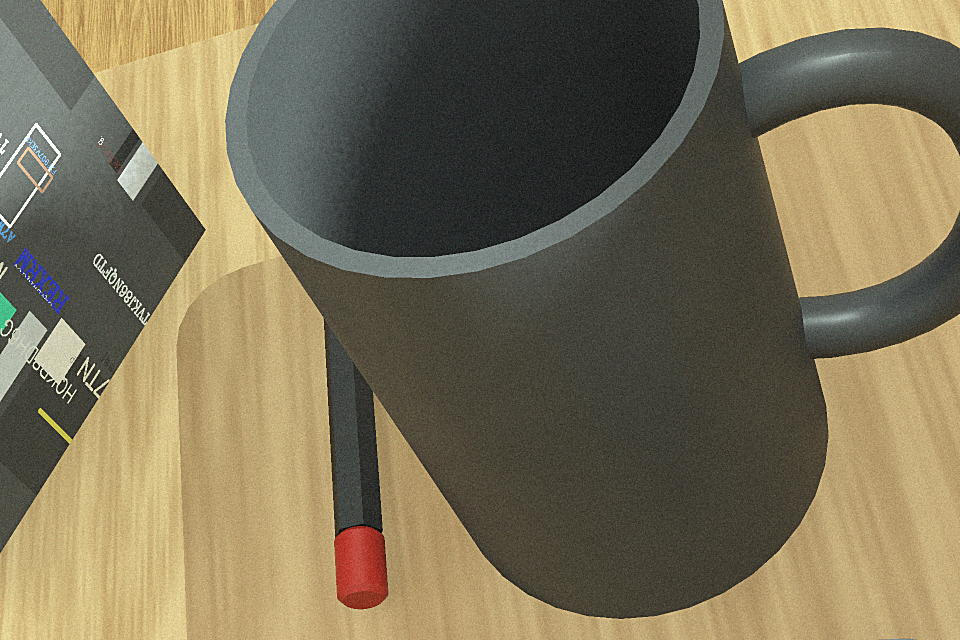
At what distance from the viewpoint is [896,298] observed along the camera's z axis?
0.265 metres

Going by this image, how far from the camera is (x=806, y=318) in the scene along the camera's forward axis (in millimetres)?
268

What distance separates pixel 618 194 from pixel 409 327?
0.032 metres

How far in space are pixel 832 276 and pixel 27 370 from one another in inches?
5.92

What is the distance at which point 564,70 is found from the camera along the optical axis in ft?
0.868

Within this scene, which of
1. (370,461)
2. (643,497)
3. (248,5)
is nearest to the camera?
(643,497)

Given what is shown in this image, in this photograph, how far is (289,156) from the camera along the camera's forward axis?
23.9 centimetres

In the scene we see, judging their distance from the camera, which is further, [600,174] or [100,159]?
[100,159]

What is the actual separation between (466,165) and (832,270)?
0.242 ft

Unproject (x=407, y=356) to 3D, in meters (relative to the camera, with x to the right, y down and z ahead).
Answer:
(-0.009, 0.005, 0.221)

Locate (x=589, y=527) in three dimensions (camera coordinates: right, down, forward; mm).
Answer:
(16, 31, 255)

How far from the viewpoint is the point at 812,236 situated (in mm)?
312

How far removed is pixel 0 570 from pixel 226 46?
0.131 meters

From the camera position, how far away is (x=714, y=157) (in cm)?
21.0

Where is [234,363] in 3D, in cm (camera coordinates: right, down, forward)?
(-4.8, 0.9, 33.6)

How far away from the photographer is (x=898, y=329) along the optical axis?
10.48 inches

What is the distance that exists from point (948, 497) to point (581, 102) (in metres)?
0.088

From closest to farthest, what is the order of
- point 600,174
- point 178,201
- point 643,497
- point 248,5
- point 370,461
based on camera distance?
point 643,497, point 600,174, point 370,461, point 178,201, point 248,5

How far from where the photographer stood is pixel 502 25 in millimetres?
257

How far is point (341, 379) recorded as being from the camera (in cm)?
31.6

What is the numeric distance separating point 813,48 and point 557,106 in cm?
6.0

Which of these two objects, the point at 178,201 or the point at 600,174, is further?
the point at 178,201
